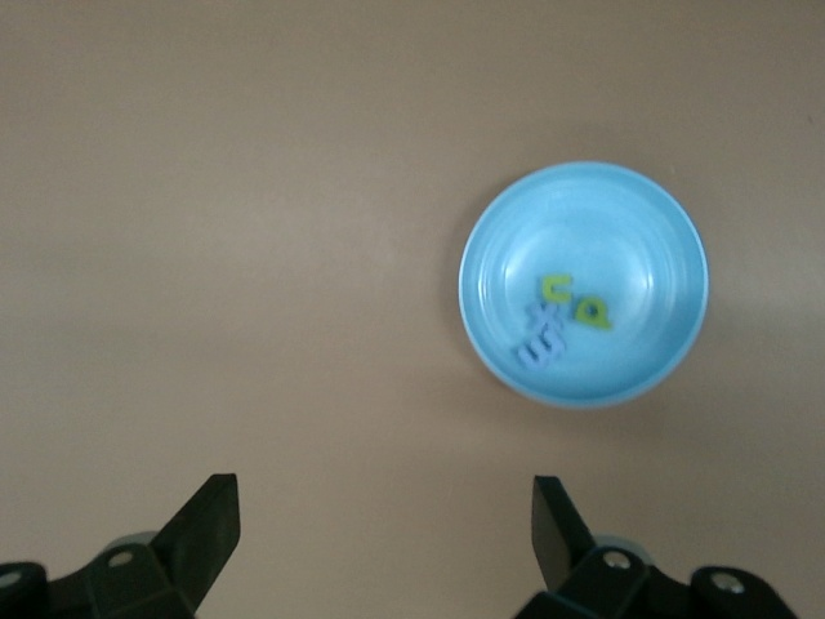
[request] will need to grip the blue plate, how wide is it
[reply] ~19.9 cm.
